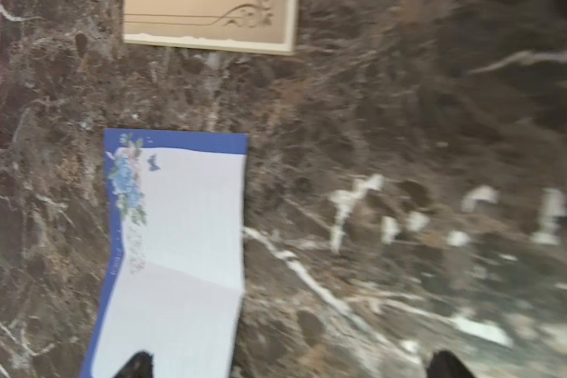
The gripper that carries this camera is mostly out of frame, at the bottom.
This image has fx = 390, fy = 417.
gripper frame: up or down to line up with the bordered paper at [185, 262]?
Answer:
down
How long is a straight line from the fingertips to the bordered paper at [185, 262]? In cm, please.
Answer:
16.4 cm
